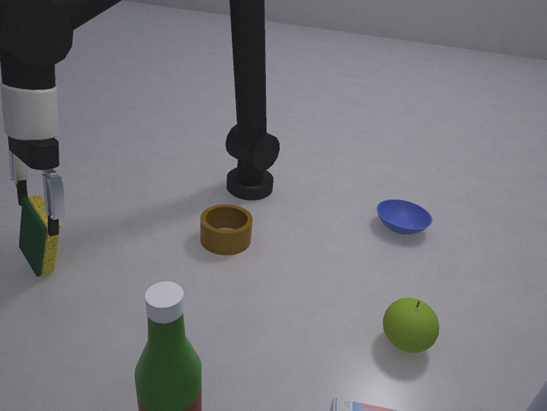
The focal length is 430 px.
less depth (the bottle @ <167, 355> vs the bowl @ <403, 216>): The bottle.
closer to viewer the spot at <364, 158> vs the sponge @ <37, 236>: The sponge @ <37, 236>.
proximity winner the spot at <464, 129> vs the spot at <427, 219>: The spot at <427, 219>.
